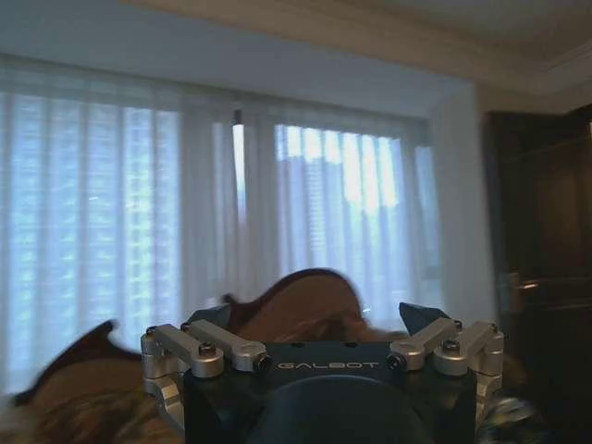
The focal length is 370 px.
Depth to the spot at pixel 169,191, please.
about 240.8cm
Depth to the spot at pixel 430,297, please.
about 325.0cm
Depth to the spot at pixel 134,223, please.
about 229.7cm
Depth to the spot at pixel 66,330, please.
about 208.5cm
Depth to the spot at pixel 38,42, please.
about 185.4cm
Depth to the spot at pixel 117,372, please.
about 159.3cm
